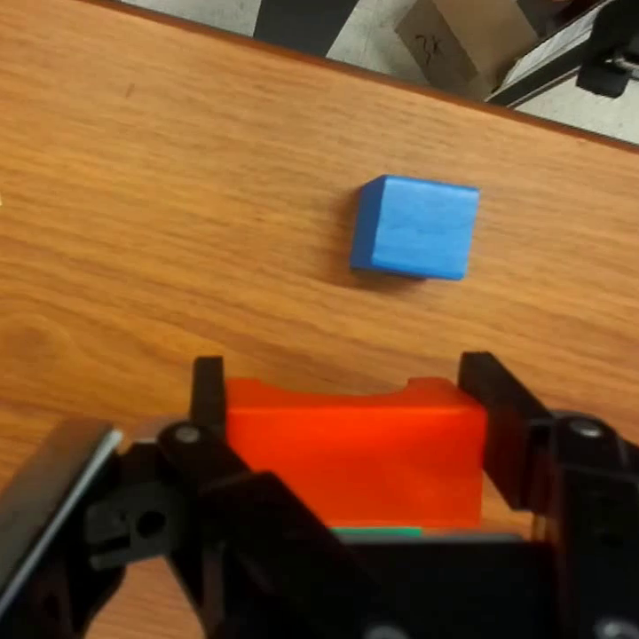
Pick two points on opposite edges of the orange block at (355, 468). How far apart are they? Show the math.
Actual size ~ 3.0 cm
Edge pixels: (355, 396), (356, 527)
Apparent size = sqrt((356 - 355)**2 + (527 - 396)**2) = 131 px
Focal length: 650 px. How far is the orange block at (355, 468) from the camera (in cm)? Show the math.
Depth = focal length * actual size / apparent size = 650 * 3.0 / 131 = 14.9 cm
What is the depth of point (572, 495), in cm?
9.5
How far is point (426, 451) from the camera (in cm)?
14.9
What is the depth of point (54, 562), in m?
0.091
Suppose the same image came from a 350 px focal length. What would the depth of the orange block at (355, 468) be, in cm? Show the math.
Depth = focal length * actual size / apparent size = 350 * 3.0 / 131 = 8.0 cm
